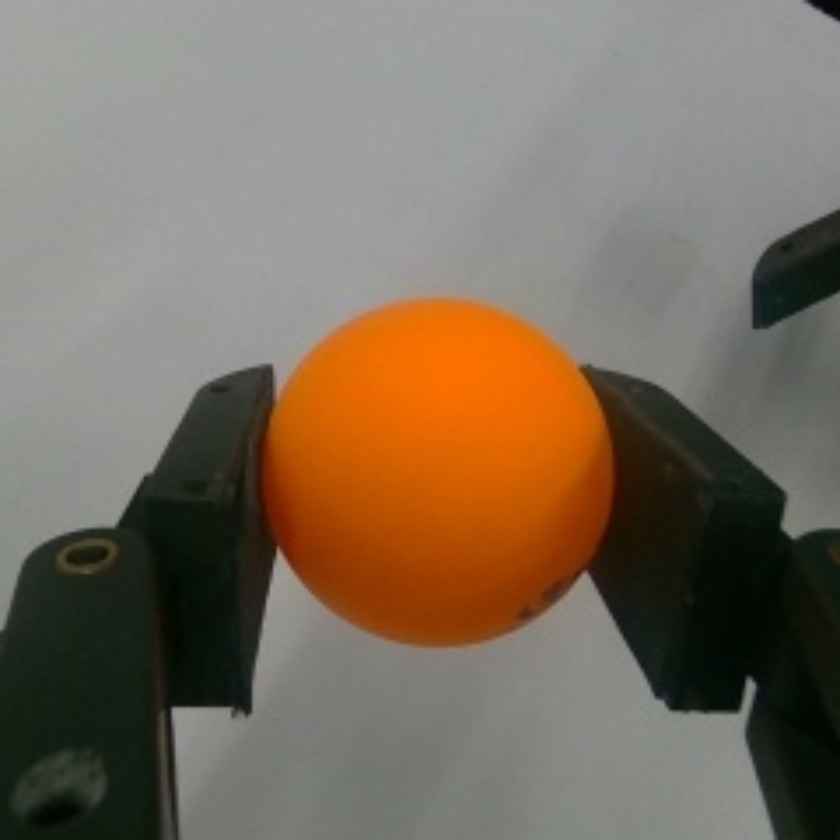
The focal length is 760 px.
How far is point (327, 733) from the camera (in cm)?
15.8
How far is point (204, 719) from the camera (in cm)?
15.4
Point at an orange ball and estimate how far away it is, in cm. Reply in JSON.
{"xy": [435, 439], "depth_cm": 7.4}
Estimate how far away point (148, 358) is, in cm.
18.7
